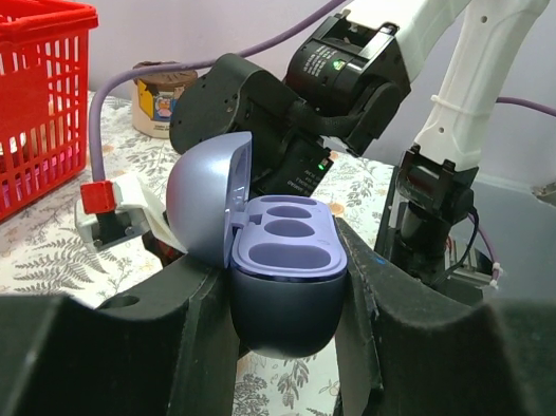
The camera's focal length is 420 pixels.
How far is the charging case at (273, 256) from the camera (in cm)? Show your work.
Actual span ≈ 5.7 cm
Opposite edges: (201, 142), (328, 342)
Span in the image = √((328 - 201)² + (342 - 142)²) = 237 px
Distance from the camera = focal length × actual span / span in the image = 420 × 5.7 / 237 = 10.1 cm
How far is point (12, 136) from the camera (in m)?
0.481
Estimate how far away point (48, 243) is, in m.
0.494
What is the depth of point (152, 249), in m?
0.309
